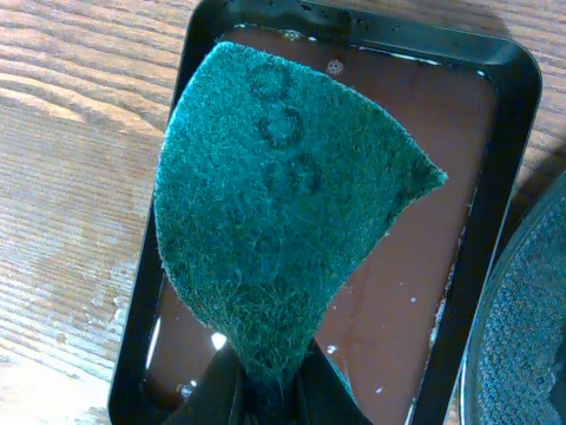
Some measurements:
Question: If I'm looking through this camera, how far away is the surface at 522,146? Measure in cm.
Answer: 19.6 cm

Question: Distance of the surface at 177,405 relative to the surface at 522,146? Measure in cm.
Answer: 25.8 cm

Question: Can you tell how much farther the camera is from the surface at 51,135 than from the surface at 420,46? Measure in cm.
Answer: 4.3 cm

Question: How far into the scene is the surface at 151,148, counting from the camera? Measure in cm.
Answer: 25.5 cm

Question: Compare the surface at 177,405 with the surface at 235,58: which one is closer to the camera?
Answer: The surface at 235,58

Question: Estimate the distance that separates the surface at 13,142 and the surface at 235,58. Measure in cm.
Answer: 25.6 cm

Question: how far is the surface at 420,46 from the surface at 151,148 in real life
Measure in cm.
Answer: 17.7 cm

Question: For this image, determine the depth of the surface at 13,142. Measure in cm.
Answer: 26.2 cm

